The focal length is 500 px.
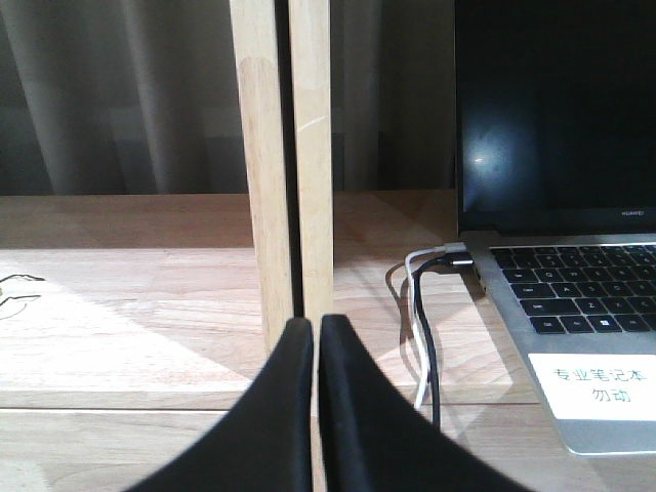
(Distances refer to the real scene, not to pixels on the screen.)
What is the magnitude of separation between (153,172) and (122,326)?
0.34 m

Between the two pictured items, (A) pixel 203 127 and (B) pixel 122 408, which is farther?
(A) pixel 203 127

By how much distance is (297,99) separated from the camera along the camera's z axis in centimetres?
24.0

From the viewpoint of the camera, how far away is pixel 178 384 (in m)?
0.33

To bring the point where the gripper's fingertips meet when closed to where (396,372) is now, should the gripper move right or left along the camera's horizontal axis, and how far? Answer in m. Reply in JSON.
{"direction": "right", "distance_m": 0.052}

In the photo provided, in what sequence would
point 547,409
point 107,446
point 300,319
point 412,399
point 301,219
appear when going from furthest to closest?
point 107,446
point 412,399
point 547,409
point 301,219
point 300,319

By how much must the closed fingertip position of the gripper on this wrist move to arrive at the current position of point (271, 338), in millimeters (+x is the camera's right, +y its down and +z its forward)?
(-28, 38, 183)

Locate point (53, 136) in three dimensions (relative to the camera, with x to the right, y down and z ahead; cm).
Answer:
(-33.3, -11.2, 64.7)

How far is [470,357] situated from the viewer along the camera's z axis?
0.35 metres

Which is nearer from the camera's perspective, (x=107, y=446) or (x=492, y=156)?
(x=107, y=446)

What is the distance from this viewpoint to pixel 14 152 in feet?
2.22

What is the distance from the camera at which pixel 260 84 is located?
23.3 cm

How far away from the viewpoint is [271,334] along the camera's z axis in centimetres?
30.1

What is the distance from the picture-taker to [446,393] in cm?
32.9

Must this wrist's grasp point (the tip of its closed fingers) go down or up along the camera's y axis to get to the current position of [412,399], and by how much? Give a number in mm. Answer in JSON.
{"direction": "down", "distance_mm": 82}

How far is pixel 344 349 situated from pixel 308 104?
16.5 centimetres

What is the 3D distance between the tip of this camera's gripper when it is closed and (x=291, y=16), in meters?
0.16

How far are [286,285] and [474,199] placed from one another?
24.7 cm

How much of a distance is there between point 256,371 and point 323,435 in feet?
0.79

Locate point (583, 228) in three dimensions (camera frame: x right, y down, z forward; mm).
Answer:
(242, 3, 466)

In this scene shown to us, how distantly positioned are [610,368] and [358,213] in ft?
0.94

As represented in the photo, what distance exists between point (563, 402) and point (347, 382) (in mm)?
260

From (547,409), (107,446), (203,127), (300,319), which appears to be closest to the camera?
(300,319)

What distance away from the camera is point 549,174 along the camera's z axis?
46.2cm

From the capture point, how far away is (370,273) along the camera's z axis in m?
0.44

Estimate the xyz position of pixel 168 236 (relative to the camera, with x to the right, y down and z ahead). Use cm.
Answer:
(-15.0, 1.1, 51.1)

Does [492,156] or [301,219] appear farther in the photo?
[492,156]
